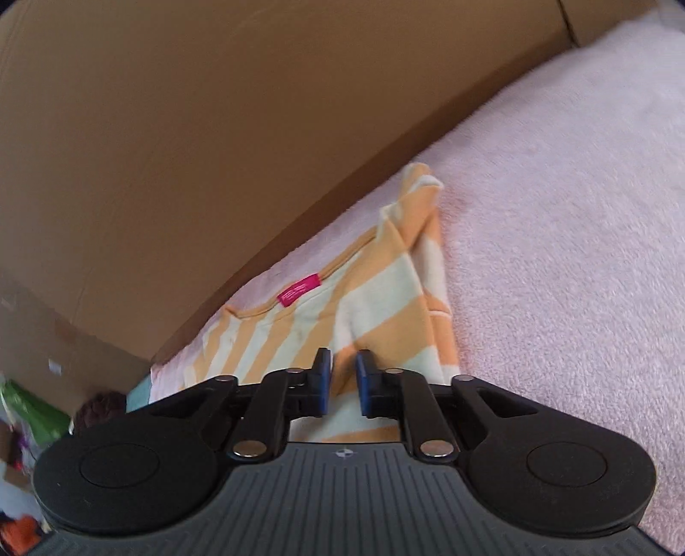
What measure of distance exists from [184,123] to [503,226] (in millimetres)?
251

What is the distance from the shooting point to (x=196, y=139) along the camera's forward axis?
0.23 meters

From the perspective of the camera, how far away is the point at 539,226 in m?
0.17

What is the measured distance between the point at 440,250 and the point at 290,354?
0.12 meters

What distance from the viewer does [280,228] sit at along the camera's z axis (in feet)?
0.99

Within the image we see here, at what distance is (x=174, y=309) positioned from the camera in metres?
0.37

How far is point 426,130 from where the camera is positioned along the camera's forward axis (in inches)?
9.38

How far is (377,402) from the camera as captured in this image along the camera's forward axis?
0.09 metres

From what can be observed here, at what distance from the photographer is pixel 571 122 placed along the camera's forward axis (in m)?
0.19

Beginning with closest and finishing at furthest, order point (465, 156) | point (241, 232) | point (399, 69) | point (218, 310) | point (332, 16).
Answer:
point (332, 16), point (399, 69), point (465, 156), point (241, 232), point (218, 310)

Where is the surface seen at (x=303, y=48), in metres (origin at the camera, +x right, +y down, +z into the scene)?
(-0.032, -0.160, 0.182)

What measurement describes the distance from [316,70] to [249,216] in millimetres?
147

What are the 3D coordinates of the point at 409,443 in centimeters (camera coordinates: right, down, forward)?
(1.3, 3.5, 6.0)

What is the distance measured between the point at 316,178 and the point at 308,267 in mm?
79

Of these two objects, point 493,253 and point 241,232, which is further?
point 241,232

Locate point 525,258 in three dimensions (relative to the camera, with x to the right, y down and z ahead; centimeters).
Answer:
(10.2, -1.1, 16.5)

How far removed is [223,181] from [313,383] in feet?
0.73

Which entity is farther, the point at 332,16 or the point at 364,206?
the point at 364,206

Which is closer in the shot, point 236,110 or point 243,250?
point 236,110

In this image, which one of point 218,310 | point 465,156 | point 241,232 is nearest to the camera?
point 465,156

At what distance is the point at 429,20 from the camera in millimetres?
167

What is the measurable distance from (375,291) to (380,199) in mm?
121

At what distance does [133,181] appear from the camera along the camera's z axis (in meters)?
0.24
